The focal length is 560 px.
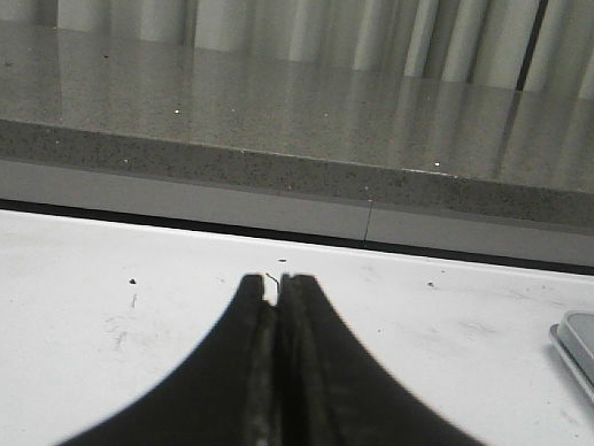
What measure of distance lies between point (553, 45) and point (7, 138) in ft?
3.407

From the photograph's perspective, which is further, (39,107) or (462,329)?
(39,107)

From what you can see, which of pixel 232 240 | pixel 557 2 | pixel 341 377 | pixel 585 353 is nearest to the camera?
pixel 341 377

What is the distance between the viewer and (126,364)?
1.290 feet

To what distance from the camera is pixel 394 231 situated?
0.610 m

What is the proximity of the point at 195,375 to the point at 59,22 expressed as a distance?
1.178 meters

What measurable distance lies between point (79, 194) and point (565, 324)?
0.466 metres

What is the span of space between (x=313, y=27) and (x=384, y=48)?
0.156 m

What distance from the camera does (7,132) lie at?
1.794 ft

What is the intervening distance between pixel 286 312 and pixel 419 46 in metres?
1.116

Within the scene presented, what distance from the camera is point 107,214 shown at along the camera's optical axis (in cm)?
59.3

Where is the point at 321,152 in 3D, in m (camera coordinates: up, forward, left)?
(0.074, 0.583, -0.025)

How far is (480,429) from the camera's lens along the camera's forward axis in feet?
1.279

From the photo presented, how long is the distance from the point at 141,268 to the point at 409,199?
274 mm

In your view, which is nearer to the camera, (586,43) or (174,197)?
(174,197)

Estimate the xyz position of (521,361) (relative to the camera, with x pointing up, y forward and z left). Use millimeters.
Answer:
(-110, 465, -178)

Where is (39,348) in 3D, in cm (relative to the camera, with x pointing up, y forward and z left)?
(-8.7, 39.6, 17.8)

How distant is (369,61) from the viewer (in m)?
1.140

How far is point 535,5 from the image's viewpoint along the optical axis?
1.107 m

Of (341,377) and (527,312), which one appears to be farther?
(527,312)

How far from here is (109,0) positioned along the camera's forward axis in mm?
1103

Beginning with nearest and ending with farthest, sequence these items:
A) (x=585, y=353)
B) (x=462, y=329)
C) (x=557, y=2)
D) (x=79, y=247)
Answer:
(x=585, y=353) → (x=462, y=329) → (x=79, y=247) → (x=557, y=2)

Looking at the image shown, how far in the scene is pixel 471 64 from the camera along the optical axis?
118.5 cm
